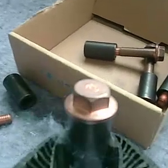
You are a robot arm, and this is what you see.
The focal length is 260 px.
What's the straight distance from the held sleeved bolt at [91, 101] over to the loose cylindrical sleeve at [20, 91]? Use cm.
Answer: 15.3 cm
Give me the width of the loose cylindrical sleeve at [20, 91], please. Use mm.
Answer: 20 mm
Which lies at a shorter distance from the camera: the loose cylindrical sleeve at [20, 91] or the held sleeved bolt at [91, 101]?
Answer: the held sleeved bolt
